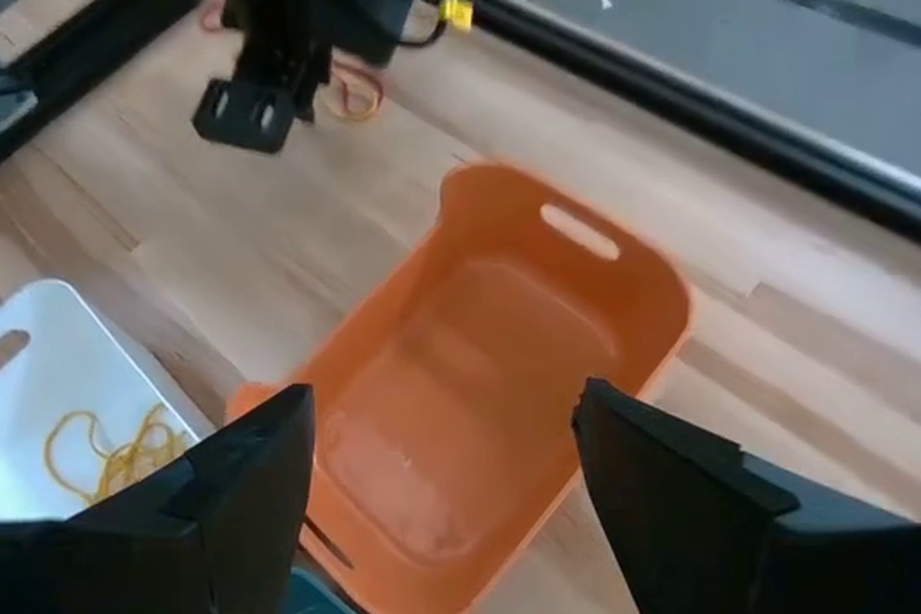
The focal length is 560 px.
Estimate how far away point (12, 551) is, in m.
0.035
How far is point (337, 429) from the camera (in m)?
0.330
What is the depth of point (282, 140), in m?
0.335
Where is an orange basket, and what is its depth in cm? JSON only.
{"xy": [535, 301], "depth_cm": 34.3}
